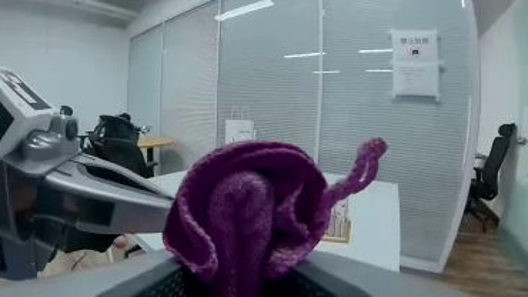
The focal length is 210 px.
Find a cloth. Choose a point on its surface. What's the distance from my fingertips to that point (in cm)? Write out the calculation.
Where the fingertips would meet: pixel (221, 244), depth ≈ 10.7 cm
Cloth: pixel (251, 207), depth ≈ 8.1 cm
Ahead = object depth - fingertip depth = 8.1 - 10.7 = -2.6 cm
Right of the fingertips ≈ 1.4 cm
Down from the fingertips ≈ -2.8 cm
Distance = √(ahead² + right² + down²) = √((-2.6)² + 1.4² + (-2.8)²) = 4.1 cm
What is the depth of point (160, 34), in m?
2.95
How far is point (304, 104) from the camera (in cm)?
175.2
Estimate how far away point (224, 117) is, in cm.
228.8
